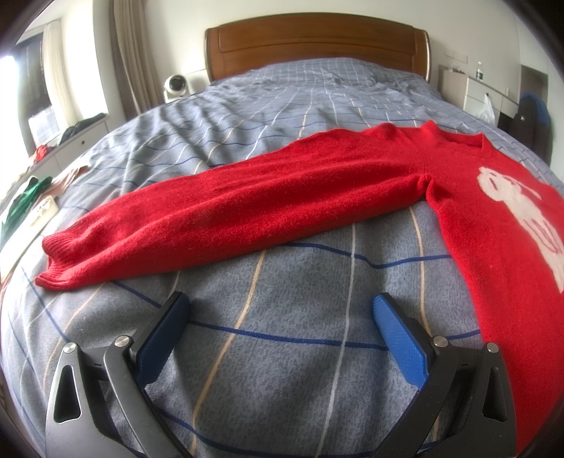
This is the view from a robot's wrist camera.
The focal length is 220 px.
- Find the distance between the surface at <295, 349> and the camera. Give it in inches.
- The camera is 2.8 in from the surface at <295, 349>.
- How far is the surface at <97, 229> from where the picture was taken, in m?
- Approximately 0.117 m.
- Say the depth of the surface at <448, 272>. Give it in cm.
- Somewhere near 8.7 cm.
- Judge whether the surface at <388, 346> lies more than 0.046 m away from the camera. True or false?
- True.
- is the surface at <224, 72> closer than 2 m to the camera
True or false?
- True.
